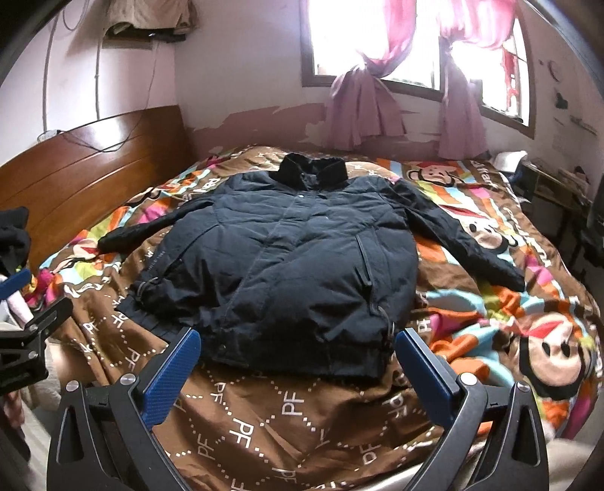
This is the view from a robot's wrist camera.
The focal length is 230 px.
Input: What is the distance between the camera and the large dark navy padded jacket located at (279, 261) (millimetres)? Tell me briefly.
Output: Close to 417mm.
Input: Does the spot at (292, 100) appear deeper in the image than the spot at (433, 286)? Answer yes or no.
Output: Yes
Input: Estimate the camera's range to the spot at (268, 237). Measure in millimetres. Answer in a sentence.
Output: It's 472mm away.
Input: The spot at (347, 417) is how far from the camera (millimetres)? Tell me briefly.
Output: 210mm.
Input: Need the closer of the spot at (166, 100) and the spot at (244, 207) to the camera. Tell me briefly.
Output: Closer: the spot at (244, 207)
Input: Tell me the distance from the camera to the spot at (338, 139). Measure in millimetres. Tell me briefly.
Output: Roughly 1232mm.
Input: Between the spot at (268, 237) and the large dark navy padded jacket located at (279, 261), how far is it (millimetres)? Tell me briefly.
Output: roughly 79mm
